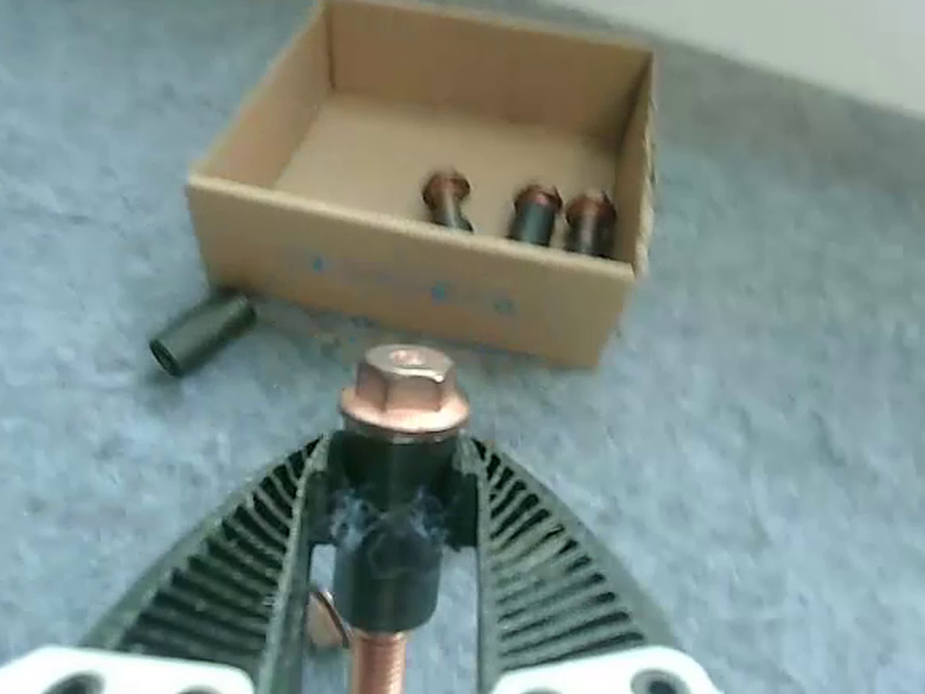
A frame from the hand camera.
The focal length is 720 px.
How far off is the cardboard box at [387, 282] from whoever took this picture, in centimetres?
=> About 25.2 centimetres
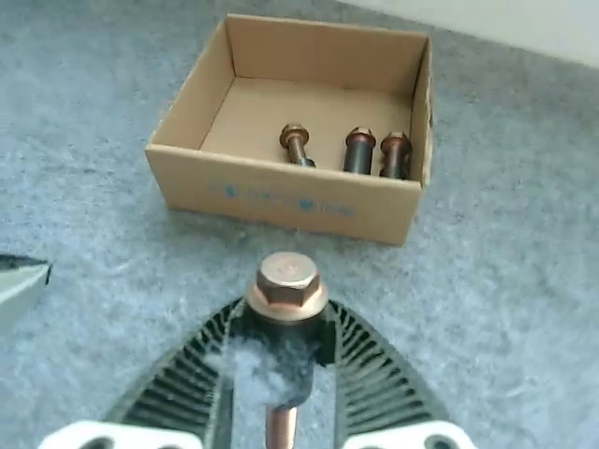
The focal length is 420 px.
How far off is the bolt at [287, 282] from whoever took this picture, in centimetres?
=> About 10.4 centimetres
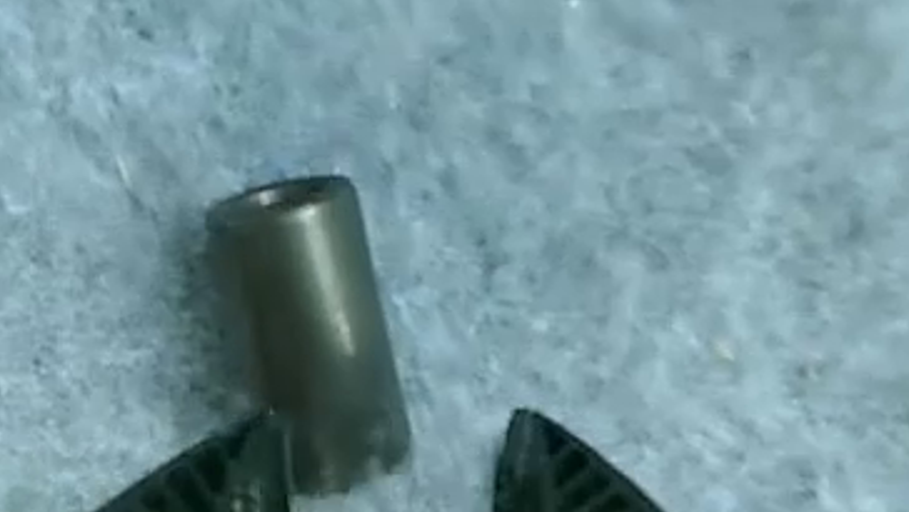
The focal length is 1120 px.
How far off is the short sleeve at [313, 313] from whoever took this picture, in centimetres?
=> About 12.5 centimetres
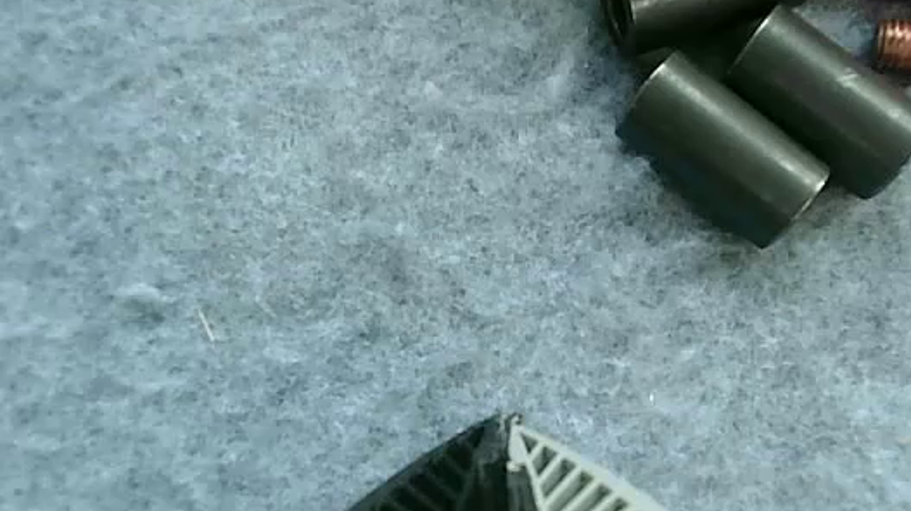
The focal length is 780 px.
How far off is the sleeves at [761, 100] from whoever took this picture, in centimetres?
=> About 13.4 centimetres
